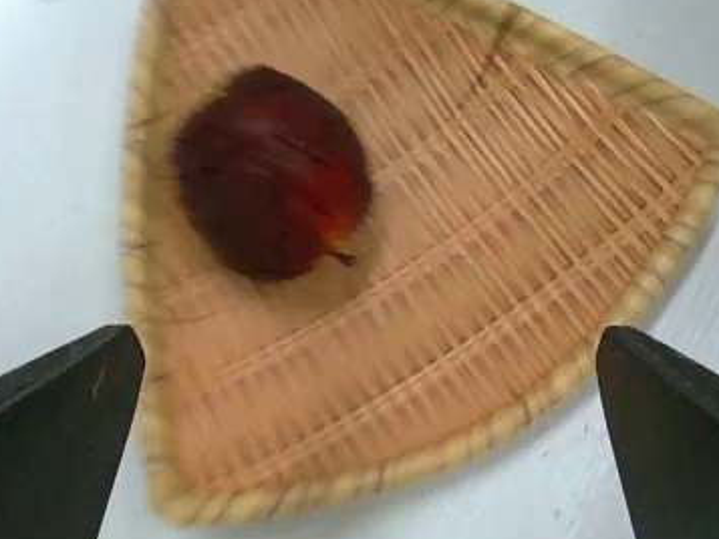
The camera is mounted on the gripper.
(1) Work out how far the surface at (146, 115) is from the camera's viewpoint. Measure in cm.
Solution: 29.6 cm.
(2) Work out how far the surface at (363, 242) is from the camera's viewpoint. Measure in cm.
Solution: 29.9 cm.
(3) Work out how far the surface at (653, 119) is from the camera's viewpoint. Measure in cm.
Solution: 27.1 cm.
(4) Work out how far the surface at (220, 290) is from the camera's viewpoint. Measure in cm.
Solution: 29.4 cm.
